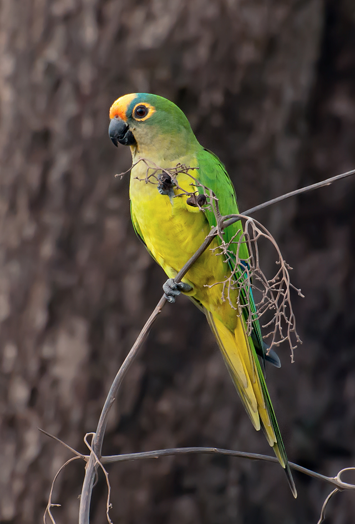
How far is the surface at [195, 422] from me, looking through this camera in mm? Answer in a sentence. In camera coordinates, the surface at [195, 422] has a depth of 544 millimetres.
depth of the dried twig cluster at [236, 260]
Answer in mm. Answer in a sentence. The dried twig cluster at [236, 260] sits 303 millimetres from the camera.
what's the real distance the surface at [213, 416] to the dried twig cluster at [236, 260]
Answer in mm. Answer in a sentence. The surface at [213, 416] and the dried twig cluster at [236, 260] are 275 millimetres apart.
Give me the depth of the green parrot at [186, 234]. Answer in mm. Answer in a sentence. The green parrot at [186, 234] is at a depth of 398 millimetres.
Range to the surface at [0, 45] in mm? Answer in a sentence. In camera coordinates, the surface at [0, 45] has a depth of 527 millimetres.
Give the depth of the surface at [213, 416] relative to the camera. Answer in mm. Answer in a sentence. The surface at [213, 416] appears at a camera distance of 548 millimetres.
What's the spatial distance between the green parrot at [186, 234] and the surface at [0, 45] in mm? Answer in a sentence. Going straight from the green parrot at [186, 234] to the surface at [0, 45] covers 245 millimetres.
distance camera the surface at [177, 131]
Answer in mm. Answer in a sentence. Looking through the camera, the surface at [177, 131] is about 415 millimetres away.
